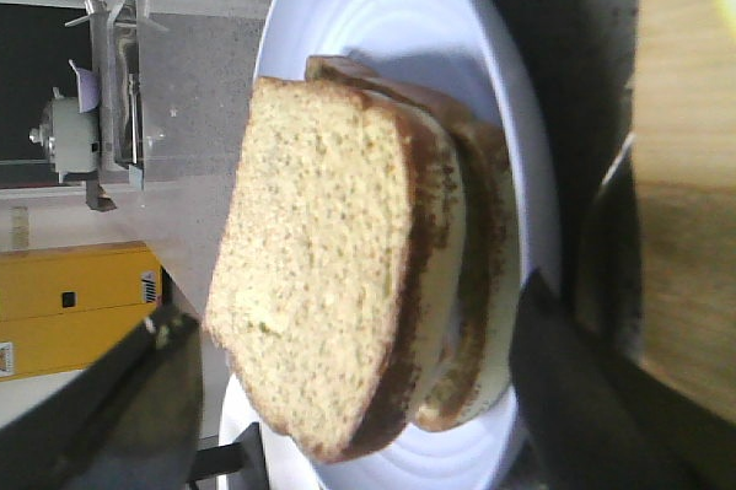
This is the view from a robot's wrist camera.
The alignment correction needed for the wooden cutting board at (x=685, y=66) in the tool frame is 63 millimeters right and 50 millimeters up.
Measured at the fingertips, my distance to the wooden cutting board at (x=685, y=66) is 83 millimeters.
